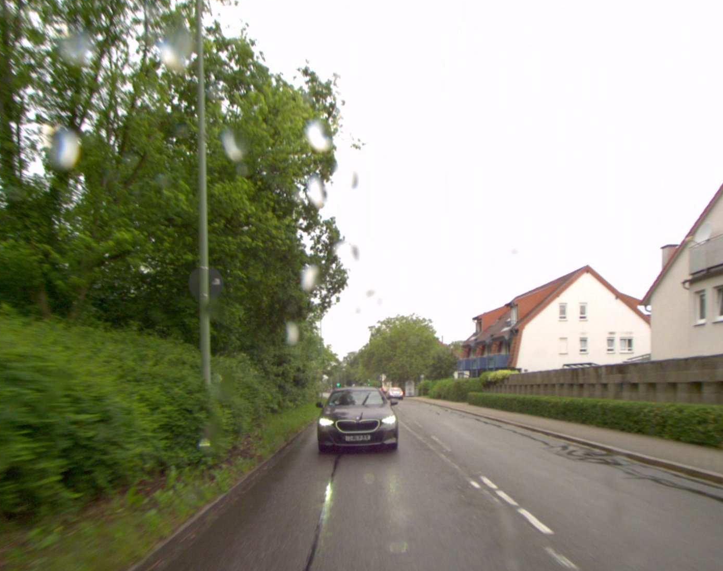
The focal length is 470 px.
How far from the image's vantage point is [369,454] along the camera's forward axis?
1061cm

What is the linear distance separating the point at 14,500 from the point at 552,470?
8.13m

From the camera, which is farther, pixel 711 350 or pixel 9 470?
pixel 711 350

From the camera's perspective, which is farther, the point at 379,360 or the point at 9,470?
the point at 379,360

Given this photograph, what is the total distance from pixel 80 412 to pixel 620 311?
42.9m

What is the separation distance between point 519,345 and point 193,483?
35.8m

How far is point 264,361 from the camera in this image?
16787mm

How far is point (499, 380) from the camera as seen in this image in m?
29.4

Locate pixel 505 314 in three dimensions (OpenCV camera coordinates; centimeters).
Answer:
(1516, 321, 5025)

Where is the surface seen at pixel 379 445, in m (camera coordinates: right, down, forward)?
(0.50, 4.26, 12.06)

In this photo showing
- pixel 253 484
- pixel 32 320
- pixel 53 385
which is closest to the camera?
pixel 53 385

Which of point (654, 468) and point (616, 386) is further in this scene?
point (616, 386)

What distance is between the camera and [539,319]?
39.4 m

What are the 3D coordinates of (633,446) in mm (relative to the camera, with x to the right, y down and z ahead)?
(6630, 3882, 10946)

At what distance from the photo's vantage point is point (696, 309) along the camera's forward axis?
19645 millimetres

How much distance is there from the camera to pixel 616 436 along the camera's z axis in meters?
12.8

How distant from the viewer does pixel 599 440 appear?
475 inches

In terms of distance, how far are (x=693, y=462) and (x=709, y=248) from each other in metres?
13.5

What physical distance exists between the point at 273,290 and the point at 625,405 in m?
12.5

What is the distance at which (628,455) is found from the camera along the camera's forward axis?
9.49m

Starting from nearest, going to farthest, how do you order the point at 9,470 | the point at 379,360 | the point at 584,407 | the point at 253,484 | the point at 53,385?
1. the point at 9,470
2. the point at 53,385
3. the point at 253,484
4. the point at 584,407
5. the point at 379,360

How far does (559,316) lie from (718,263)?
778 inches

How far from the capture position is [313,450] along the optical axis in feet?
37.9
